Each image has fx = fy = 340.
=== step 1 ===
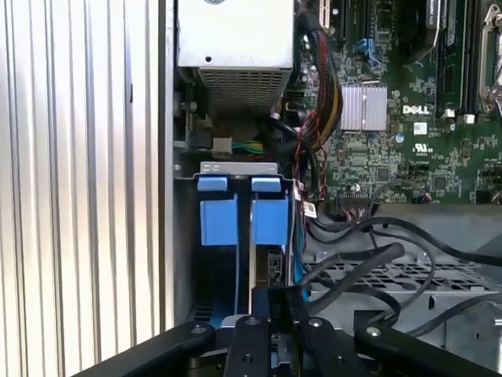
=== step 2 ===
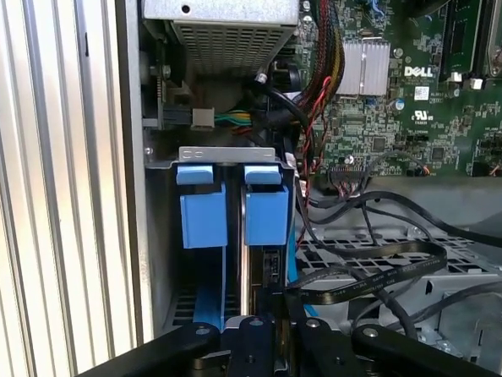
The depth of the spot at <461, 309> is 8.9 in.
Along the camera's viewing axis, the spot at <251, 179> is 6.1 in out.
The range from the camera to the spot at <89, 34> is 10.8 in.
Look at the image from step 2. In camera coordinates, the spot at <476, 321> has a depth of 8.4 in.
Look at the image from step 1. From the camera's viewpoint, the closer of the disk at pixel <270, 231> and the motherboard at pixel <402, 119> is the disk.
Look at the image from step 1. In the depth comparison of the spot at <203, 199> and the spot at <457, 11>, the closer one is the spot at <203, 199>.
